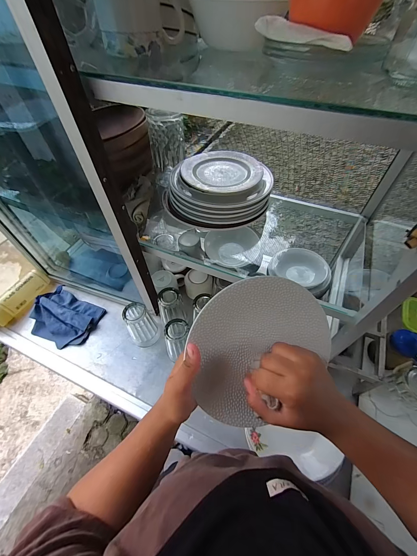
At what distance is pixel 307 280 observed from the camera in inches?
26.05

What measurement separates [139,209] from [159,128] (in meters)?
0.188

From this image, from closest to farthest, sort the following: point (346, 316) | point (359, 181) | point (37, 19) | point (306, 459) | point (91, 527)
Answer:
point (37, 19) < point (91, 527) < point (346, 316) < point (306, 459) < point (359, 181)

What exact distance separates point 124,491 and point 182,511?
117 mm

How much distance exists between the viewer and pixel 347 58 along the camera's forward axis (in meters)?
0.269

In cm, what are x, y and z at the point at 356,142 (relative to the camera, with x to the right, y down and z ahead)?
(33.2, -30.5, 54.1)

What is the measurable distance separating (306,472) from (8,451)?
177.4cm

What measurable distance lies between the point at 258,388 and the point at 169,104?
60.0cm

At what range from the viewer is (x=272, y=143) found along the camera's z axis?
606mm

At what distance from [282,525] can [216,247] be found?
631mm

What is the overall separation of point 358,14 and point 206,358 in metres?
0.398

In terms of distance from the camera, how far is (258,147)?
61.8 cm

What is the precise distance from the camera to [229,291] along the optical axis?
0.295 m

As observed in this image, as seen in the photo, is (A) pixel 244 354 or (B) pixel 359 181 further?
(B) pixel 359 181

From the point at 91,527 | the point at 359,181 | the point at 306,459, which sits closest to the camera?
the point at 91,527

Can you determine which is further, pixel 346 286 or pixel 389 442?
pixel 346 286

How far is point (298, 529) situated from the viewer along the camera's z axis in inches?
7.84

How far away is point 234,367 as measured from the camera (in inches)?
12.84

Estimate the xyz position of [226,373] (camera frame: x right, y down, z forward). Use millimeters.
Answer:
(24, 128, 322)

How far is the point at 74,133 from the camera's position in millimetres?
296

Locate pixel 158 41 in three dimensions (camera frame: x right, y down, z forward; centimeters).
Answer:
(-6.8, -31.8, 32.4)

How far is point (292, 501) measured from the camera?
0.221m

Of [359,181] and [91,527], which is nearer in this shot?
[91,527]
